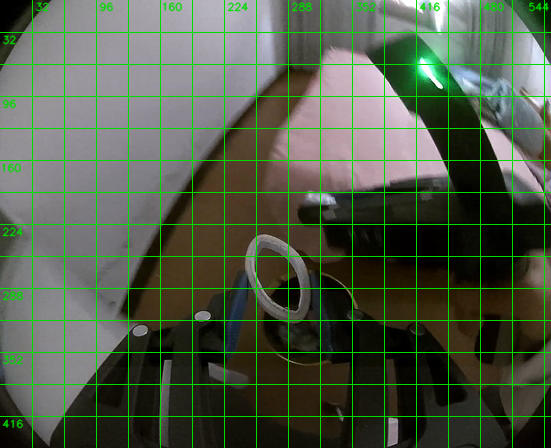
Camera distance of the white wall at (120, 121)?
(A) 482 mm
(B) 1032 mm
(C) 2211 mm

A

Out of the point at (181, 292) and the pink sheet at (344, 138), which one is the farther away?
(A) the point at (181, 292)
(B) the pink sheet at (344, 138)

A

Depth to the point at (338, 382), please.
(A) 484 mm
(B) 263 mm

A

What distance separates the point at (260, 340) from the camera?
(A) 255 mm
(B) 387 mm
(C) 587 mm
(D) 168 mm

C

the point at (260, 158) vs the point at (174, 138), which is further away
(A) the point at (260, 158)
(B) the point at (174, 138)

A

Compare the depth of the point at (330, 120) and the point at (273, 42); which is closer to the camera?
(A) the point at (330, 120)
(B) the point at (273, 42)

A

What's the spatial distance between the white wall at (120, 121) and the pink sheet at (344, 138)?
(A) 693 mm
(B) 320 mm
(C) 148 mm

A

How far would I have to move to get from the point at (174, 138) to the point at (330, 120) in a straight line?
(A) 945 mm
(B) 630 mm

B

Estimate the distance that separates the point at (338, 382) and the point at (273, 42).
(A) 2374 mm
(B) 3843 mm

A

